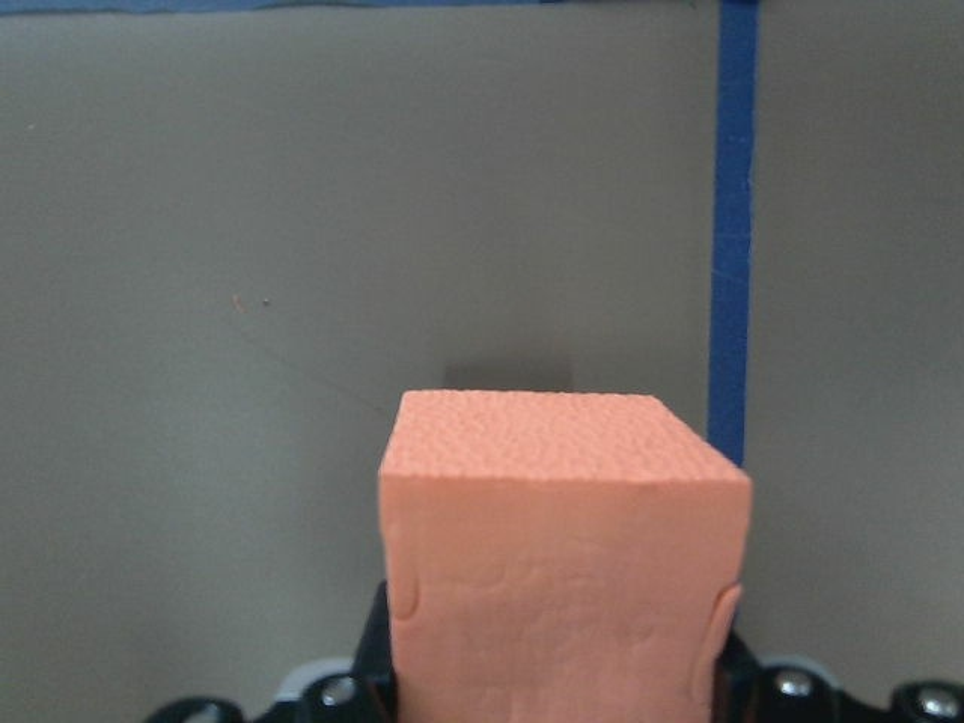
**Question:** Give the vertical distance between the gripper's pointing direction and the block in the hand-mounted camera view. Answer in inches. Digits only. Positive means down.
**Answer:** -1.4

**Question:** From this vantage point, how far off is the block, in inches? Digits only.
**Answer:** 4.5

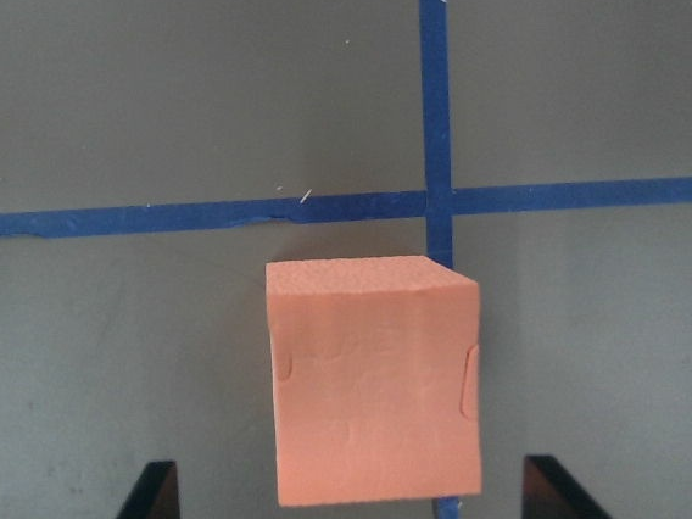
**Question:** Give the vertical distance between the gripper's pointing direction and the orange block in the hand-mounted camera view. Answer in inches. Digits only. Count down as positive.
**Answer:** -1.6

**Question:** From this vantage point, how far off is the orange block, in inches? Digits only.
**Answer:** 6.0

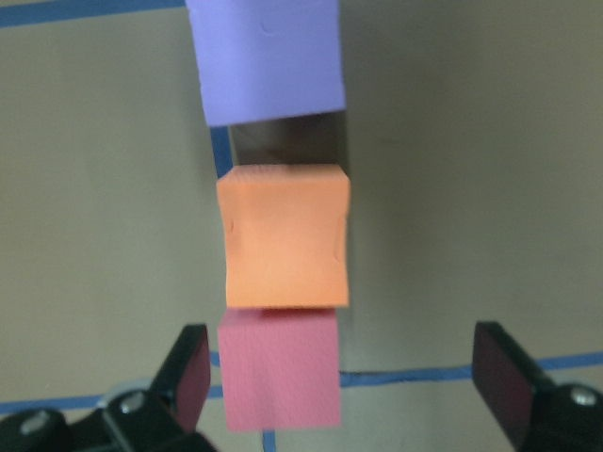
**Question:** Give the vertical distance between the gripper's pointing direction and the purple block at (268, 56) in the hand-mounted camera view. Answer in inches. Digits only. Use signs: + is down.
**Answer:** -4.0

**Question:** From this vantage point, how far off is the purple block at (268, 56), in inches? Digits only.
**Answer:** 7.1

